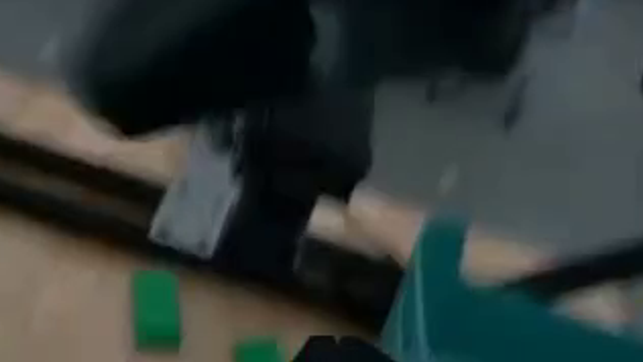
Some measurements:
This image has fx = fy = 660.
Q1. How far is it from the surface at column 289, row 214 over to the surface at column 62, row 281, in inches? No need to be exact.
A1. 7 inches

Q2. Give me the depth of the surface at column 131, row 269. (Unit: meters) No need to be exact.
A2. The camera is 0.48 meters from the surface at column 131, row 269.

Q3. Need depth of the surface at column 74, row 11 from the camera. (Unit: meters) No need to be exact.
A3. 2.67 meters or so.

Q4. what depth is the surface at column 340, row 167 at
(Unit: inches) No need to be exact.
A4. About 17 inches.

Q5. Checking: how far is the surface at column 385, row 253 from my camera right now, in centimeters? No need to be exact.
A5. Looks like 58 centimeters.

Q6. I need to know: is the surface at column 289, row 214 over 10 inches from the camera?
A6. Yes.

